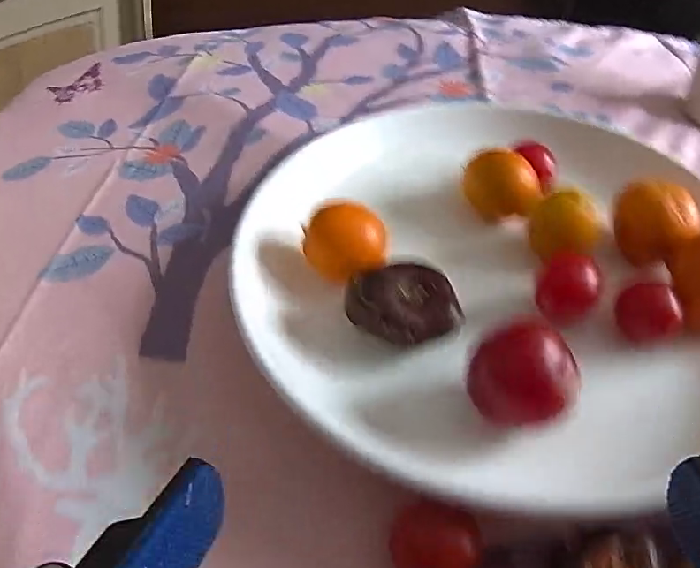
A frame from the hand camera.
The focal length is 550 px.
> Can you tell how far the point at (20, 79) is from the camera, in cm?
The point at (20, 79) sits about 94.9cm away.
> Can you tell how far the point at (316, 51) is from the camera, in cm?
The point at (316, 51) sits about 45.8cm away.
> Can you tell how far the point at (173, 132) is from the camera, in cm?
The point at (173, 132) sits about 36.9cm away.
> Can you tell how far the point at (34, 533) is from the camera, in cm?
The point at (34, 533) sits about 16.4cm away.
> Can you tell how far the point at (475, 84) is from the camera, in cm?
The point at (475, 84) sits about 41.4cm away.
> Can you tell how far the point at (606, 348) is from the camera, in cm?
The point at (606, 348) sits about 21.1cm away.
